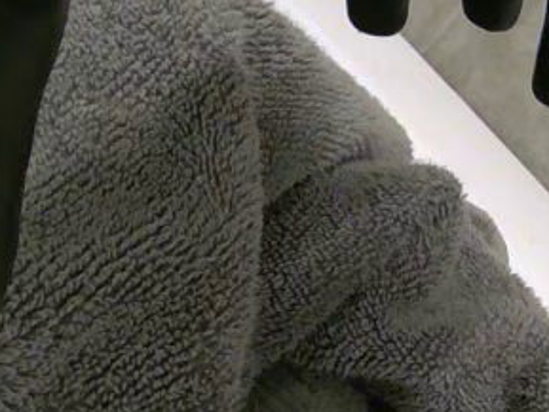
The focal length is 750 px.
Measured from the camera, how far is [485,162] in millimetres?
600

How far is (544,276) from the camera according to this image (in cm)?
50.5

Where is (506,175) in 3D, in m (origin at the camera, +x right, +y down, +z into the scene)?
(0.191, -0.025, 0.610)

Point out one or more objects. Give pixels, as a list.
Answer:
- towel [295, 359]

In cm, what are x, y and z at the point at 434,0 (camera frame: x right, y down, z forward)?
(14.4, -18.2, 68.4)

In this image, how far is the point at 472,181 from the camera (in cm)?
55.1

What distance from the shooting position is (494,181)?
58.0cm

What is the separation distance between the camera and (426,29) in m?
0.69

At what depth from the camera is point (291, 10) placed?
1.918 feet

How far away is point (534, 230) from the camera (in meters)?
0.56

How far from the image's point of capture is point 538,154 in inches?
25.42
